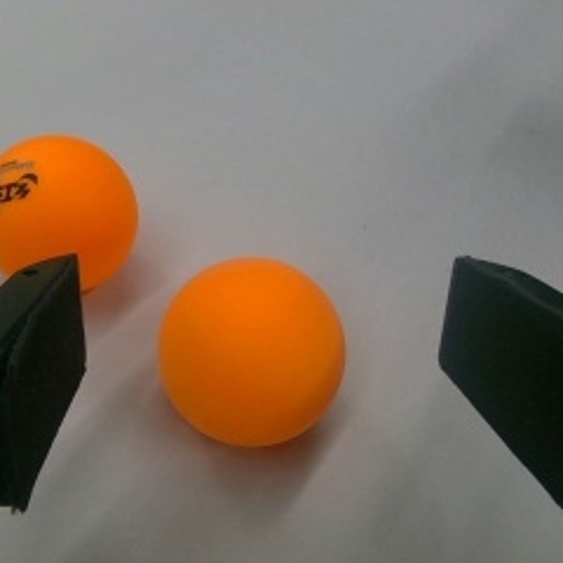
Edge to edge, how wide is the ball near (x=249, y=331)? 1.5 inches
